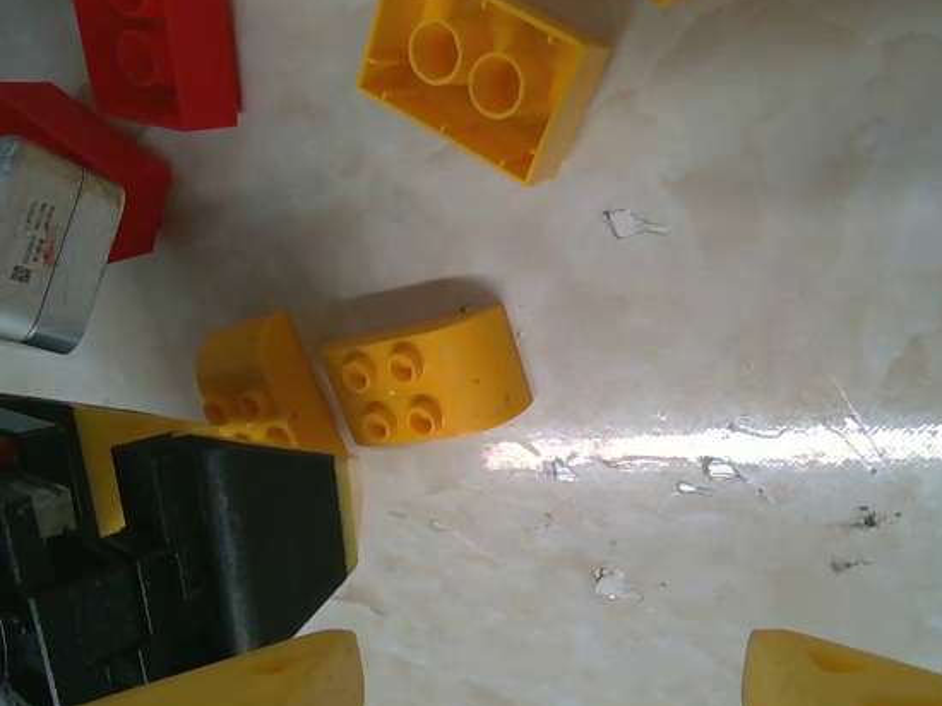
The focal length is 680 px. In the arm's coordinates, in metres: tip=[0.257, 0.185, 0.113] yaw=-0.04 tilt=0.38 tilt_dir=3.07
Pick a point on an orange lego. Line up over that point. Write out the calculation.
Orange lego: pixel (447, 376)
Spot straight below the gripper: (694, 384)
Gap right in the picture ~ -0.065 m
Gap up in the picture ~ 0.000 m
Picture right, in the arm's axes = (cos(yaw), sin(yaw)) = (cos(-0.04), sin(-0.04)) = (0.999, -0.040)
Picture up, in the arm's axes = (-sin(yaw), cos(yaw)) = (0.040, 0.999)
Move = gap right * picture right + gap up * picture up = -0.065 * (0.999, -0.040) + 0.000 * (0.040, 0.999) = (-0.065, 0.003) m
New position = tip + move = (0.257, 0.185) + (-0.065, 0.003) = (0.192, 0.188) m
Distance to move = sqrt((-0.065)**2 + 0.003**2) = 0.065 m
Already lined up (within 0.02 m)? 0.065 >= 0.02, so no
